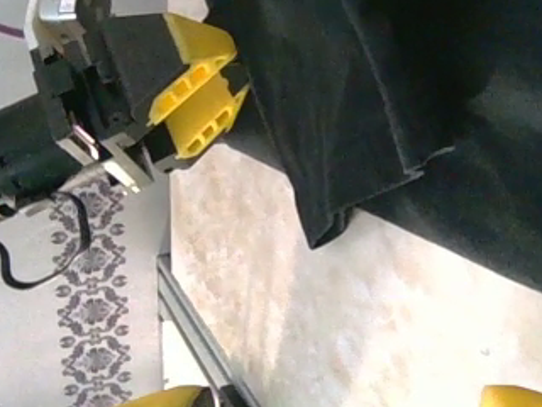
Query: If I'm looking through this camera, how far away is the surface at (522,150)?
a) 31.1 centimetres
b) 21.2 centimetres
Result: b
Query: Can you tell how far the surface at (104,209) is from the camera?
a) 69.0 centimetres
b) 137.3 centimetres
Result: a
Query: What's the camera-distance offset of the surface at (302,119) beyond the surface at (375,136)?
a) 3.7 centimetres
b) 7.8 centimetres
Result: b
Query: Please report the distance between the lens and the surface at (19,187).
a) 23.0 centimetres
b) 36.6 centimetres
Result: b
